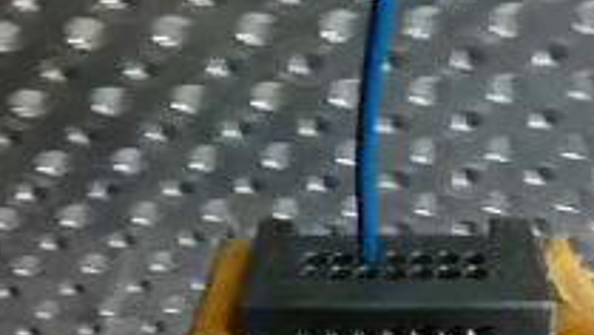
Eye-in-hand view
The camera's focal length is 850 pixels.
Q: What depth does the camera see the spot at (58, 290) at? (in millimeters) A rough figure will do. Tell me briefly.
A: 275 millimetres from the camera.
Q: Is the spot at (527, 9) or the spot at (123, 325) the nearer one? Tell me briefly.
A: The spot at (527, 9) is closer to the camera.
Q: What is the distance between the camera and the spot at (41, 171)? (in millimeters) A rough figure will do. Tell me briefly.
A: That's 241 millimetres.
Q: I want the depth gap: how far behind the spot at (333, 83) is the spot at (189, 225)? (in millimeters) A rough figure will do. Tell me briefly.
A: The spot at (189, 225) is 37 millimetres farther back.
Q: Estimate the camera's range to the spot at (461, 100). (in millimeters) A rough figure will do. Tell me briefly.
A: It's about 216 millimetres away.
